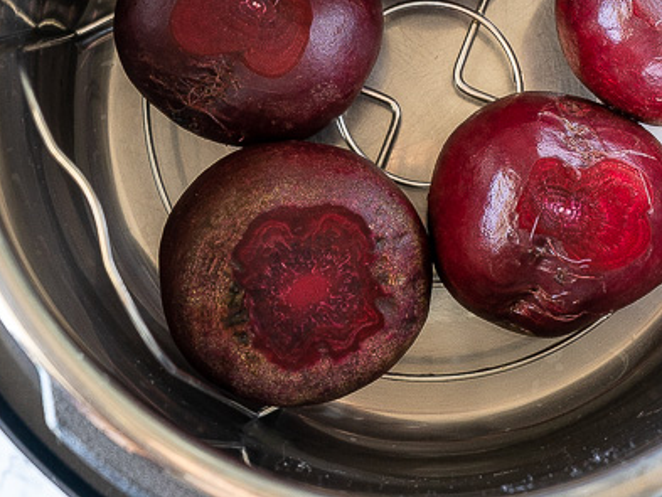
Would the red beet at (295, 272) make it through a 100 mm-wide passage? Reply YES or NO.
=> YES.
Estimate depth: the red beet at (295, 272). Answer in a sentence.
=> The red beet at (295, 272) sits 454 mm from the camera.
